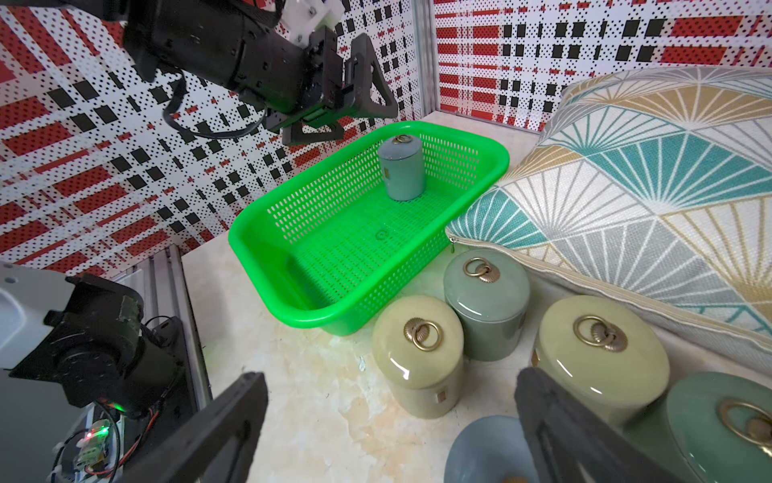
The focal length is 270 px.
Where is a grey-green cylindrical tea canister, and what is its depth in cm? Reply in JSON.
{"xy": [400, 155], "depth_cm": 45.2}
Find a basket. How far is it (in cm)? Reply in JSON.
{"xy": [331, 245], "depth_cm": 45.9}
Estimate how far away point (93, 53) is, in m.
0.377
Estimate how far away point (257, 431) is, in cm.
9.3
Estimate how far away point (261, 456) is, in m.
0.270
